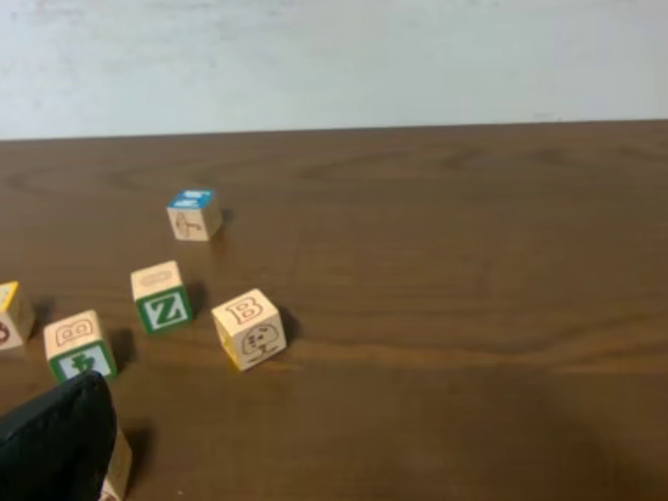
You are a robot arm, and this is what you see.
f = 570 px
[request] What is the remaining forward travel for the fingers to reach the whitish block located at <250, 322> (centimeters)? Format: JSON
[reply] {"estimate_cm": 19.3}
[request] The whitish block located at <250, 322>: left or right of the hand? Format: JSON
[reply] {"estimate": "left"}
